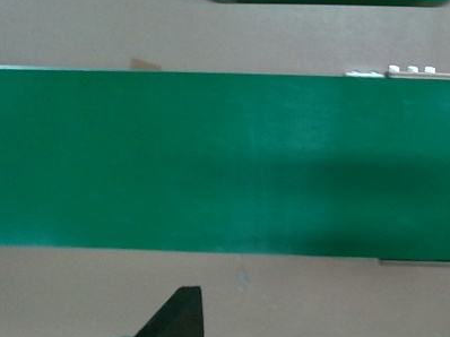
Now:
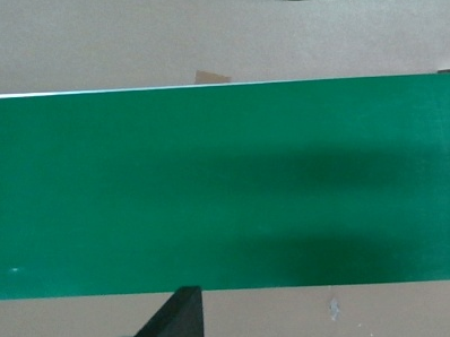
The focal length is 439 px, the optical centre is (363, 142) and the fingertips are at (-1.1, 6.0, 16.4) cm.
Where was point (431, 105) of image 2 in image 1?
[324, 104]
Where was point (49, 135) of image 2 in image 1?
out of view
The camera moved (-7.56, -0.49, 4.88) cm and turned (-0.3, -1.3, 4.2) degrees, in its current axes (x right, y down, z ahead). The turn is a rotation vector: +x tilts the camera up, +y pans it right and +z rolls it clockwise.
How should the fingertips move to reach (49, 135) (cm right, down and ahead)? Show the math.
Same point in image 1: out of view, so can't triangulate
Estimated depth ≈ 30.0 cm
Right of the camera ≈ -21.8 cm
Down from the camera ≈ -0.5 cm
Offset = (right, down, depth) − fingertips = (-21.8, -0.5, 30.0) − (-1.1, 6.0, 16.4) = (-20.7, -6.5, 13.6) cm
Is that point where the fingertips would close? no
